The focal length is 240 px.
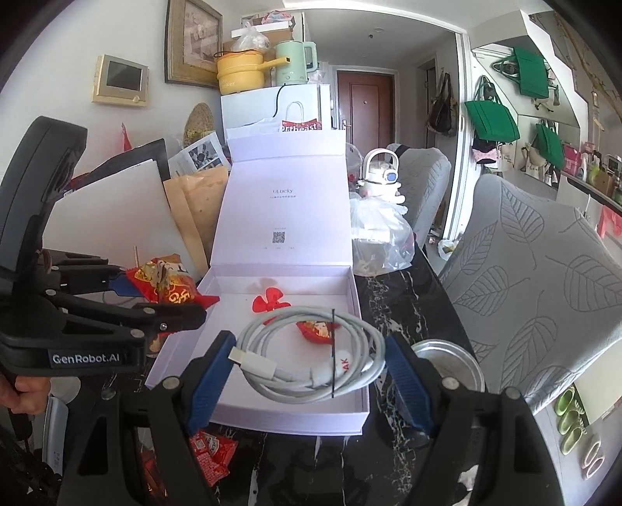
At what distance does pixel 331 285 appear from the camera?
0.369 meters

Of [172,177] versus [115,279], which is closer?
[115,279]

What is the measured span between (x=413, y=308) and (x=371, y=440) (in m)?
0.216

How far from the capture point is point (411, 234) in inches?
15.46

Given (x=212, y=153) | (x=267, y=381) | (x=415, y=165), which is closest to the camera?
(x=267, y=381)

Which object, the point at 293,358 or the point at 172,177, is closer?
the point at 293,358

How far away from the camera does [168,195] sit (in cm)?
35.1

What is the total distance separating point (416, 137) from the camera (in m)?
2.760

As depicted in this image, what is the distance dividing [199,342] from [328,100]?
1.057m

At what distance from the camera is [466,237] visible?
449 mm

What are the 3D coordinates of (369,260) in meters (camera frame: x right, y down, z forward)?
(0.099, -0.015, 0.386)

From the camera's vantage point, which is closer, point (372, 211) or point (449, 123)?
point (372, 211)

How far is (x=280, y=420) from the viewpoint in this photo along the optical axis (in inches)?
7.07

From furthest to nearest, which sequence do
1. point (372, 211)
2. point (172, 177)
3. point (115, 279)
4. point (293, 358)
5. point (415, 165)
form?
point (415, 165)
point (172, 177)
point (372, 211)
point (293, 358)
point (115, 279)

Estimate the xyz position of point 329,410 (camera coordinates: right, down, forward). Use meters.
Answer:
(0.021, 0.150, 0.223)

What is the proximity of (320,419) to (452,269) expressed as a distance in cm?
45.6

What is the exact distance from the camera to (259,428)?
200 millimetres

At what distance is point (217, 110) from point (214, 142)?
1.841ft

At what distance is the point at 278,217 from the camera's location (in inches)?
14.92

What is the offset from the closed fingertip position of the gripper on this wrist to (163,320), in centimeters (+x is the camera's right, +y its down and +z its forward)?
(-8.4, -0.8, -1.5)

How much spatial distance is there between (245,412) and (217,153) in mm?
731

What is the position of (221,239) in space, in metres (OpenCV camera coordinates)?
(-0.146, -0.048, 0.375)

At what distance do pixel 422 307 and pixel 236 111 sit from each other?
109.7 cm

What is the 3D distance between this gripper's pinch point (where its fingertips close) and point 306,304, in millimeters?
235

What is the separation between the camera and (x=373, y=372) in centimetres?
10.3

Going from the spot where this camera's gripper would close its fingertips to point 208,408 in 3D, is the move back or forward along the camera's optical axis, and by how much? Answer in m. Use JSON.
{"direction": "back", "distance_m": 0.055}

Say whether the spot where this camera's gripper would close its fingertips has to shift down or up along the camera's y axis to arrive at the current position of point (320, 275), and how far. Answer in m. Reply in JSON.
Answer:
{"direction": "up", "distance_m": 0.027}
